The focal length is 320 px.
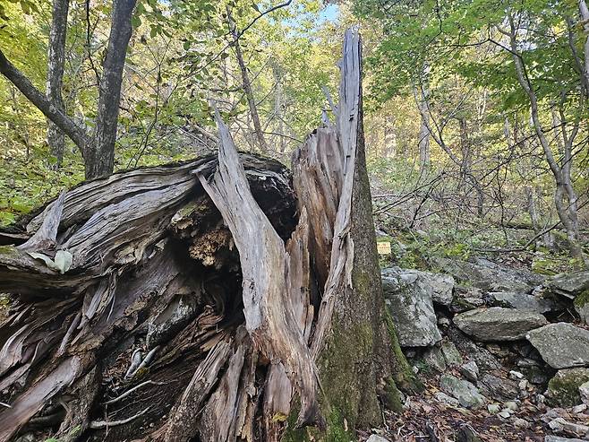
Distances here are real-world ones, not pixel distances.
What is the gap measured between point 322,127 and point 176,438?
3005 millimetres

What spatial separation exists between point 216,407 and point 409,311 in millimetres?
2222

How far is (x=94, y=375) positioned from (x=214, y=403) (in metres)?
0.96

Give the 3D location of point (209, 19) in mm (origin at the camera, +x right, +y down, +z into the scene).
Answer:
(-1152, -2744, 4387)

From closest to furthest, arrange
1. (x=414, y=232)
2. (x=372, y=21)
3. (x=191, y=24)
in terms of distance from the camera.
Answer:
(x=191, y=24) < (x=414, y=232) < (x=372, y=21)

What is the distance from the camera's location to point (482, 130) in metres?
12.0

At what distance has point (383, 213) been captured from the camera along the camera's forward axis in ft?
25.2

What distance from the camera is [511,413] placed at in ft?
8.88

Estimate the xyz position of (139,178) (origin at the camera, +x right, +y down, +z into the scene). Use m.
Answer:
(-1.33, -0.36, 2.75)

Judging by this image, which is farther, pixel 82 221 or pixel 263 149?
pixel 263 149

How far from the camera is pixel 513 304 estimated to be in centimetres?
405

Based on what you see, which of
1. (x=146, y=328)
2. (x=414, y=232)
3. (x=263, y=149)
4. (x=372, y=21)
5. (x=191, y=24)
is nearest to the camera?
(x=146, y=328)

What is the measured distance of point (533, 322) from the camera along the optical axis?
3.49m

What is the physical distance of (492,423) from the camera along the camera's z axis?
2570 millimetres

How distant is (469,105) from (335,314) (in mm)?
11712

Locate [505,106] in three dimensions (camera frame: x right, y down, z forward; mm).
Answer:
(3859, -2097, 5895)

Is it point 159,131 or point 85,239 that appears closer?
point 85,239

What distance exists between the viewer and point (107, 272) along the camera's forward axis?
7.98ft

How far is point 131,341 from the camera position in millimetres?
2973

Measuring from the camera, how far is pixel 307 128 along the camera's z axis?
12836 mm

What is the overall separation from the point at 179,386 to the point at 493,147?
39.9 feet

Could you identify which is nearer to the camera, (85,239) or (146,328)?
(85,239)

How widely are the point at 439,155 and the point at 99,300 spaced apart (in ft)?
61.1
